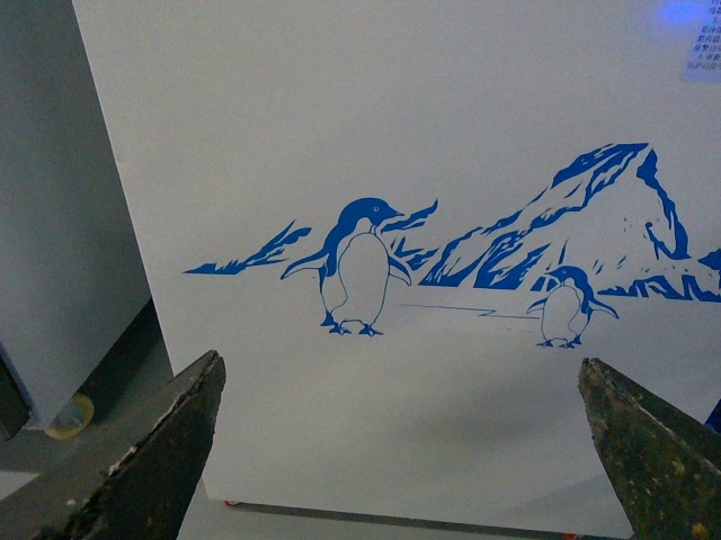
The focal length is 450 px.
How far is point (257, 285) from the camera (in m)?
0.384
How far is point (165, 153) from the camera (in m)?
0.330
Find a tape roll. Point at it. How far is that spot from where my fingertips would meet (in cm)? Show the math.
Where the fingertips would meet: at (399, 370), depth ~ 10.2 cm
Tape roll: at (70, 417), depth ~ 65.4 cm
Ahead = object depth - fingertip depth = 65.4 - 10.2 = 55.2 cm
Right of the fingertips ~ -43.4 cm
Down from the fingertips ~ 18.7 cm
Total distance = sqrt(ahead**2 + right**2 + down**2) = sqrt(55.2**2 + (-43.4)**2 + 18.7**2) = 72.7 cm
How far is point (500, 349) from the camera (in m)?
0.396
